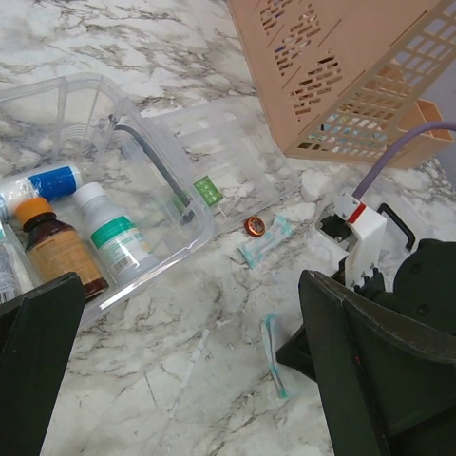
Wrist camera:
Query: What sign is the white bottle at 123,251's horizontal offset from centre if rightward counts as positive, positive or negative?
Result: negative
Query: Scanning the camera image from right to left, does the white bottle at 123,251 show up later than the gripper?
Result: yes
